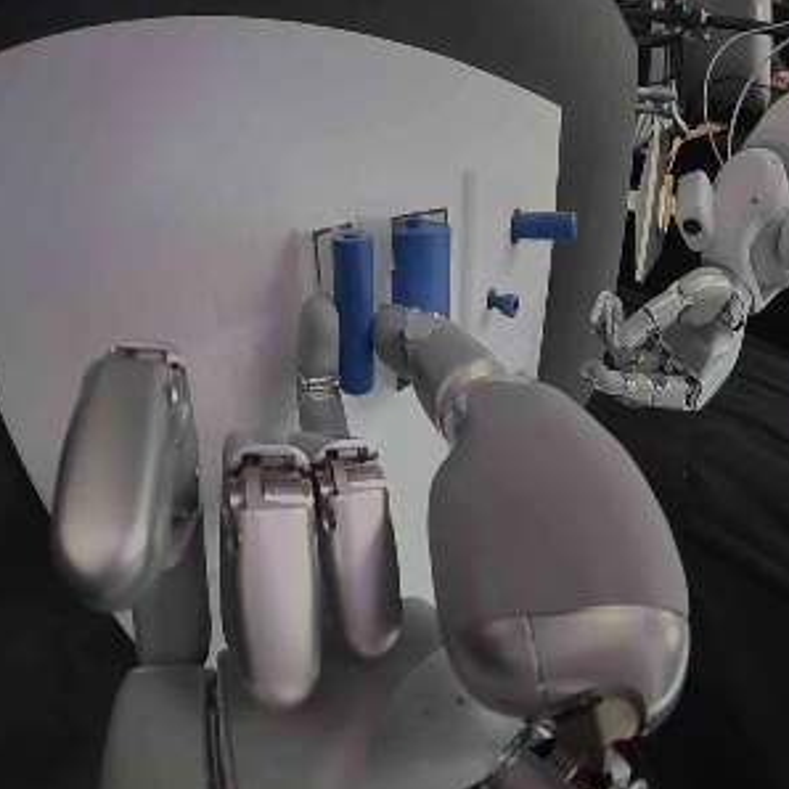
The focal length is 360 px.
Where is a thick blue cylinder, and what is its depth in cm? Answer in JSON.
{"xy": [422, 250], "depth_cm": 14.2}
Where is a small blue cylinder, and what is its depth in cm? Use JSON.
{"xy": [353, 250], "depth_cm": 12.1}
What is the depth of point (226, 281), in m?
0.11
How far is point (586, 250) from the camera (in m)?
0.42
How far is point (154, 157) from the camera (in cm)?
8.5
